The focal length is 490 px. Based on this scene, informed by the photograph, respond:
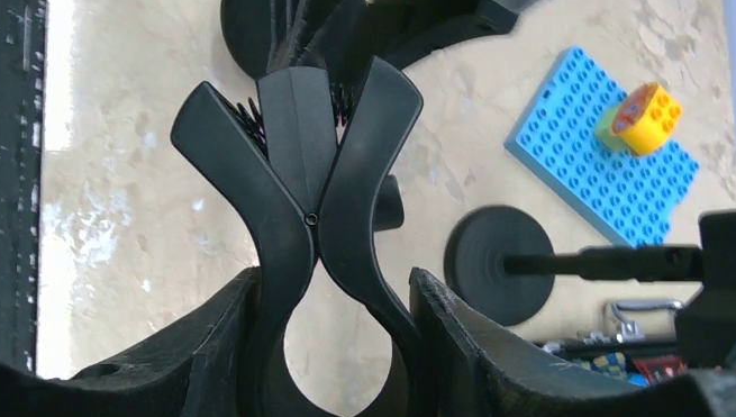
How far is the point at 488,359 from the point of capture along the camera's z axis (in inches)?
3.16

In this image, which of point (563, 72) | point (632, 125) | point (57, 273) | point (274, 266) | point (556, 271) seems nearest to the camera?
point (274, 266)

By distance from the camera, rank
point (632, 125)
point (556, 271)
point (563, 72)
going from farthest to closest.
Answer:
1. point (563, 72)
2. point (632, 125)
3. point (556, 271)

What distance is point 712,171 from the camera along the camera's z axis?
1.850ft

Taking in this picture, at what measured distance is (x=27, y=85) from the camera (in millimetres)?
335

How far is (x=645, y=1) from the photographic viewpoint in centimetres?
55.8

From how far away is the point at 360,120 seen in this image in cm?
11.5

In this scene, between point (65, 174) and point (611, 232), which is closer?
point (65, 174)

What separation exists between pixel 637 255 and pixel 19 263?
404 millimetres

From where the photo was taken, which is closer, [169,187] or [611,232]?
[169,187]

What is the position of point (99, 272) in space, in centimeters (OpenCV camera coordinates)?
(-19.4, 4.6, 33.9)

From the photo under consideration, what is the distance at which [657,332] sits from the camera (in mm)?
505

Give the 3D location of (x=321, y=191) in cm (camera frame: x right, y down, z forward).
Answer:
(-1.1, -0.4, 11.5)

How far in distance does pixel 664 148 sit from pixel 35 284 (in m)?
0.579

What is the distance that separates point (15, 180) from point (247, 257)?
0.559 ft

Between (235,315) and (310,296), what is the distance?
0.293 metres

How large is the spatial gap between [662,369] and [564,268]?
0.680 feet

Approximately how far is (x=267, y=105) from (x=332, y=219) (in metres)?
0.031

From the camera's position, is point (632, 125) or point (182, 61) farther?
point (632, 125)

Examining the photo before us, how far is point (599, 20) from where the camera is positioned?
0.531 metres

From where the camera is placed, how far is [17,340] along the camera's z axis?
1.030 ft

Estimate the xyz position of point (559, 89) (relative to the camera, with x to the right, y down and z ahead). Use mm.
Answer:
(181, -113, 476)

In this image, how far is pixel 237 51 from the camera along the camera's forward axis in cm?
37.6
